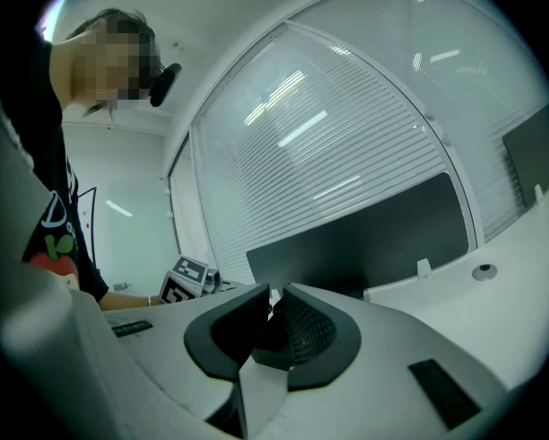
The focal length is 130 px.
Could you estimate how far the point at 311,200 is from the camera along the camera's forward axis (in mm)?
465

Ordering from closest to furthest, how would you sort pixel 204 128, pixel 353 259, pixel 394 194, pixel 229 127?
1. pixel 394 194
2. pixel 353 259
3. pixel 229 127
4. pixel 204 128

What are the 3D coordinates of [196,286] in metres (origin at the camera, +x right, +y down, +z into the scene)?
(-0.121, 0.103, 0.183)

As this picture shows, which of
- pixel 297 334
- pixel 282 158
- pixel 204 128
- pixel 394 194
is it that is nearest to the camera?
pixel 297 334

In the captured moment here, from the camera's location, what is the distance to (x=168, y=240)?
1390 mm

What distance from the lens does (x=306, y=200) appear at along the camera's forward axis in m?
0.477

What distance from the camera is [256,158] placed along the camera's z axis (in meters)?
0.606

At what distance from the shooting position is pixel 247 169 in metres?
0.644

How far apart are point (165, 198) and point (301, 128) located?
6.165 feet

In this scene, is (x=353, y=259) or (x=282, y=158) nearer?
(x=353, y=259)

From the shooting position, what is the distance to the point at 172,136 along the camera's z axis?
1.428 m

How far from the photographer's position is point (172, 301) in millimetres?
168

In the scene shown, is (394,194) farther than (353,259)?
No

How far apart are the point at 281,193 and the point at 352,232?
30.3 centimetres

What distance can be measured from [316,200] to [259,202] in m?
0.260

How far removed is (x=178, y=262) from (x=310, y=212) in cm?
41.2

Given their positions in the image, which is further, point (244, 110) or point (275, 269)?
point (244, 110)

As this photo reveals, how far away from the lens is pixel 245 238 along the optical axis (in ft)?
2.209

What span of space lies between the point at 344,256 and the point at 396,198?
22.2cm

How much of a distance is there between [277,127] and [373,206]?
19.67 inches

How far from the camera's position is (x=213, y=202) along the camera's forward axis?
32.82 inches

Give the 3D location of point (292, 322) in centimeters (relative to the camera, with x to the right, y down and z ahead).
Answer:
(1.3, 7.6, 8.6)

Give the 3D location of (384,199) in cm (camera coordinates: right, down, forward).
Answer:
(29.5, -5.2, 30.2)
